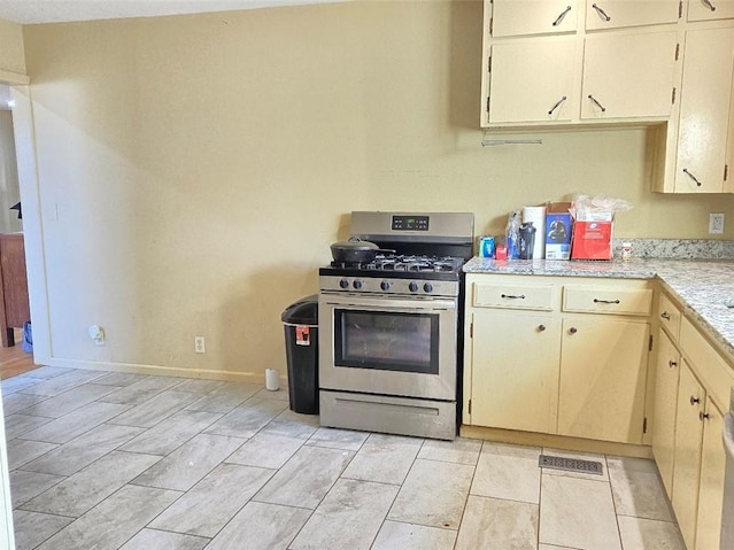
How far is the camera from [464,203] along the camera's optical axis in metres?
3.48

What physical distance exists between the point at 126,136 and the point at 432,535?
330 cm

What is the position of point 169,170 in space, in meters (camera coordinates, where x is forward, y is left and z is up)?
(4.01, 1.36, 0.72)

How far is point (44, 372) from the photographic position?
4.31 metres

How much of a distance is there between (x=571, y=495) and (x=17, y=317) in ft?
15.5

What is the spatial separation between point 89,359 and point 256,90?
2.38 m

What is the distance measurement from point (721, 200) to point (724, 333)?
183cm

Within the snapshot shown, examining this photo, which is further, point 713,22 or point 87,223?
point 87,223

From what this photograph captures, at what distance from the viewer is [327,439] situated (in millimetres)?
3103

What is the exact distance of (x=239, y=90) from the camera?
379cm

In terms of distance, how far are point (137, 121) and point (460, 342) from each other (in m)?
2.69

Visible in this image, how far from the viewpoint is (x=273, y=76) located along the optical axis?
3707 mm

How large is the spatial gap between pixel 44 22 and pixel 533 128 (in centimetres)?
343

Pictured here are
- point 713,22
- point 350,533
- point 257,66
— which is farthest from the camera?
point 257,66

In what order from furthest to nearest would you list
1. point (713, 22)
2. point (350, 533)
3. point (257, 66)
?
1. point (257, 66)
2. point (713, 22)
3. point (350, 533)

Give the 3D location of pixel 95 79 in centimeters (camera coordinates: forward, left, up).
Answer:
(407, 189, 136)

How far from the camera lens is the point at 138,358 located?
4.28 metres

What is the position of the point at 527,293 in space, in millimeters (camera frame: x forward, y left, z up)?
(2878, -794, -91)

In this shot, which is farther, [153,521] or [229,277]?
[229,277]

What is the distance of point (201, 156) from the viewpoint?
3929 millimetres

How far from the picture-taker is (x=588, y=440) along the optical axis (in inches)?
115

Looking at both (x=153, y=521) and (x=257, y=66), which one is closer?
(x=153, y=521)

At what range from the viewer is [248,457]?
289 centimetres
